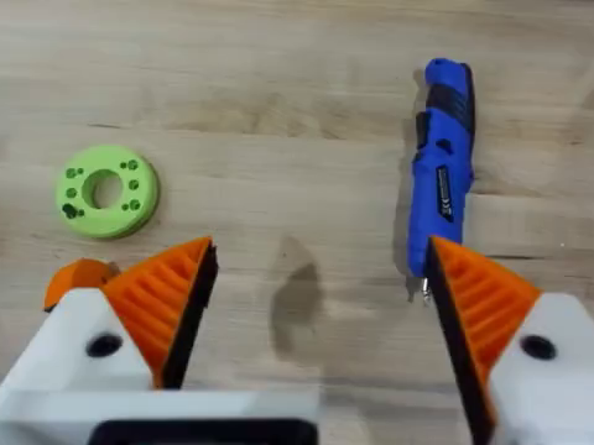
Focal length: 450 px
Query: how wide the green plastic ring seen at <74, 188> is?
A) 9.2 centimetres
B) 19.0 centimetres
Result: A
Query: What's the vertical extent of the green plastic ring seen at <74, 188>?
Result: 2.7 centimetres
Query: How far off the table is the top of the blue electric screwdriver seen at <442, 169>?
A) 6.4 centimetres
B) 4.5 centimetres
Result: B
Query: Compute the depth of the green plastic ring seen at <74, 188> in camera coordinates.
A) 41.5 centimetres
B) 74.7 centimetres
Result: A
